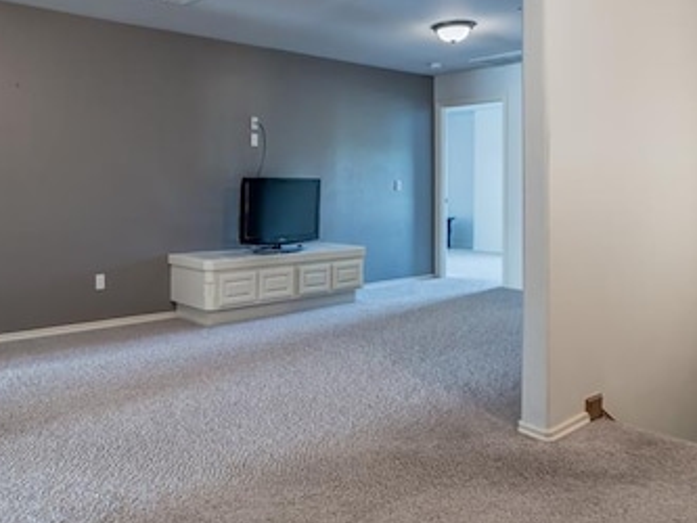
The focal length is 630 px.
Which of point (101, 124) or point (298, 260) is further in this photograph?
point (298, 260)

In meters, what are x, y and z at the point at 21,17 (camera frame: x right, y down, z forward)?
(-2.38, -1.78, 4.08)

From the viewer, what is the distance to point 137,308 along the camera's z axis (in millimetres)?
5002

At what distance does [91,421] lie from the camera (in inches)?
114

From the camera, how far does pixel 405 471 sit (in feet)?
8.70

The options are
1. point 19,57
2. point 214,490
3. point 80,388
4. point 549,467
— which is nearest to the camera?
point 214,490

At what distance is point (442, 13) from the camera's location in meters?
4.86

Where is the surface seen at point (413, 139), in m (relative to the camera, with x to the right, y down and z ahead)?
(0.73, -1.47, 7.55)

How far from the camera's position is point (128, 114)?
478 centimetres

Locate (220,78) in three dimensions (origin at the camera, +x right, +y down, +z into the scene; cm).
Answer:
(-117, -167, 545)

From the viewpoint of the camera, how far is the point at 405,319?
5.45m

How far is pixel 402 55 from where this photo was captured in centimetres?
643

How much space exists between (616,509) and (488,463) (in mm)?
466

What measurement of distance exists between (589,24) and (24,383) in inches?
137

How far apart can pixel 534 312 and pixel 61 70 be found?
12.0 ft

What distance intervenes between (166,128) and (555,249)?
3.36m

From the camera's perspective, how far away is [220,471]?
8.27 ft

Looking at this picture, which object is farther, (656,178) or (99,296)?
(99,296)

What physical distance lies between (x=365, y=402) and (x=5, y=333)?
266 cm

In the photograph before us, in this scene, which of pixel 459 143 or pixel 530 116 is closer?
pixel 530 116

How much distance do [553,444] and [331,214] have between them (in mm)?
4036

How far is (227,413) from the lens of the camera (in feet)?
10.3

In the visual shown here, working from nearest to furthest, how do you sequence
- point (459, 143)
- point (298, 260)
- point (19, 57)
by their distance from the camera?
point (19, 57)
point (298, 260)
point (459, 143)
